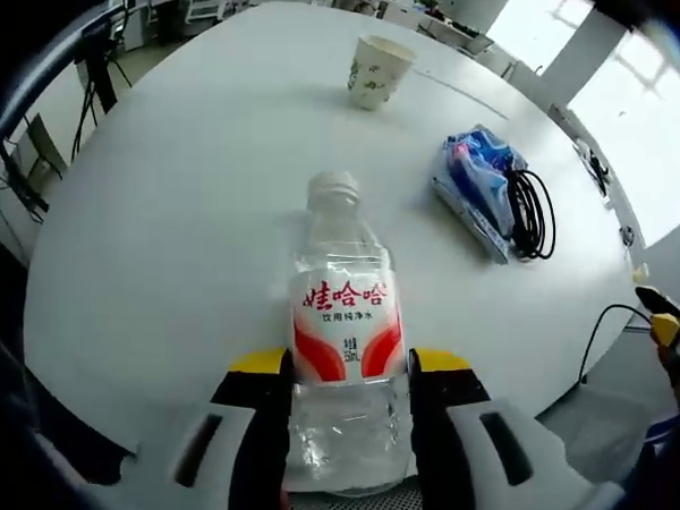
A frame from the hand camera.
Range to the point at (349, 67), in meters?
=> 0.286 m
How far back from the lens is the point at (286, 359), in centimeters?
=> 10.0 cm
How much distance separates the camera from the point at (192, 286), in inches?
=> 5.2 in
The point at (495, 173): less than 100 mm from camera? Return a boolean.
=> false
